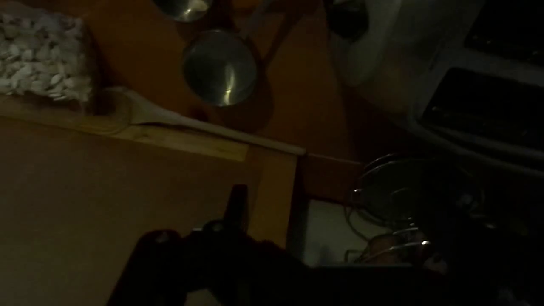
> Distance from the point at 485,55 to the point at 369,99, in inches? No need to be exact. Leave out the unit.
3
> Which one's nearer, the point at 485,55 or the point at 23,257?
point at 485,55
> Estimate, in the real 3D scene, the distance from the point at 509,144 to the point at 61,19. (Unit: inches) No need to be exact. Leave out the unit.
18
> Report the depth value at the point at 61,19. (Unit: inches) No need to be exact. Leave out the unit.
15
> Camera distance of the point at 509,144, in inches? No need to be exact. Leave out the unit.
8
> Estimate how far from the lens the point at 369,99 is. (Unit: inches) No need to be exact. Leave out the unit.
9
> Check: the point at 60,195 nearer than 20 inches to camera? Yes or no?
Yes.
> So is the point at 36,192 further from the camera than 7 inches, would you say? Yes or no?
Yes.
